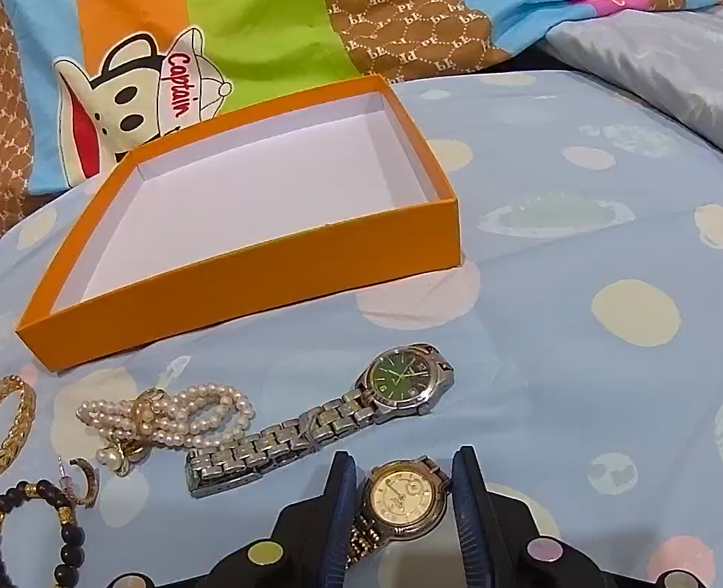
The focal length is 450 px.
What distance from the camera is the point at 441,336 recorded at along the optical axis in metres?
0.159

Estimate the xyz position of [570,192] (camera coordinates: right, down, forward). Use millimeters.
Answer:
(104, -54, 212)

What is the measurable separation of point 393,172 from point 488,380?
0.499 feet

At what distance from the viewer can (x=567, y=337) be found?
14.6cm

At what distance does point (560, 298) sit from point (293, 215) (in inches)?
5.71

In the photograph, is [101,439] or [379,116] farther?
[379,116]

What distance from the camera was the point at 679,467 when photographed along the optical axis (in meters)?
0.101

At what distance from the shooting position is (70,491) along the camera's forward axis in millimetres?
140

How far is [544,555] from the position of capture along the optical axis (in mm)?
67

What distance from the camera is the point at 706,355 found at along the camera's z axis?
0.413ft

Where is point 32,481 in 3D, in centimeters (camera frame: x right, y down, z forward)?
(-14.8, 7.5, 15.0)

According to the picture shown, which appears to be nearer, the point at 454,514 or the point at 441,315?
the point at 454,514

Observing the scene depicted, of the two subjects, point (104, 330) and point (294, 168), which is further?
point (294, 168)

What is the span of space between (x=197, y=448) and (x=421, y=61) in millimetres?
398

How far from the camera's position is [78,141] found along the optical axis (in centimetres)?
44.0

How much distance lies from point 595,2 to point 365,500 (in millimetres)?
558

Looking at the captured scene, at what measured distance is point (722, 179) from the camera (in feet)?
0.663

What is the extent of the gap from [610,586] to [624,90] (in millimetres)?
394

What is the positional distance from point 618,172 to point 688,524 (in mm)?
193

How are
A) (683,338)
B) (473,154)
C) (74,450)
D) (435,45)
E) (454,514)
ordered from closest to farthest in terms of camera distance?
(454,514) < (683,338) < (74,450) < (473,154) < (435,45)

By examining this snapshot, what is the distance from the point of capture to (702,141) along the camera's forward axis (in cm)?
23.7

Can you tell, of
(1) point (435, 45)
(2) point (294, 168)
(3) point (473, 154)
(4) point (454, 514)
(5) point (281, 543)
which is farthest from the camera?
(1) point (435, 45)

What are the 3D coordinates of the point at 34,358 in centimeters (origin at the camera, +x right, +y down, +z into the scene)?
(-19.0, 2.9, 21.2)
